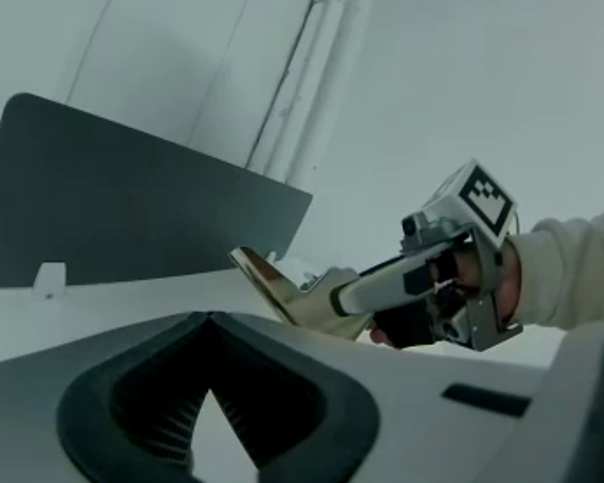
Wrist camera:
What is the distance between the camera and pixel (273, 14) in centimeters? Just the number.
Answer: 52.7
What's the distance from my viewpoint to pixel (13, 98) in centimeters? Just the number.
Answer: 12.1
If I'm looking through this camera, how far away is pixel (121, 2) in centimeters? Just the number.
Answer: 22.7
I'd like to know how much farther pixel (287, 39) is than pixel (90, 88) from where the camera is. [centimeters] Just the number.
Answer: 36.0
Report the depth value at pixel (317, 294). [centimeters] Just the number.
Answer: 23.1
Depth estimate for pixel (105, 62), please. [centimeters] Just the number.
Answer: 25.9
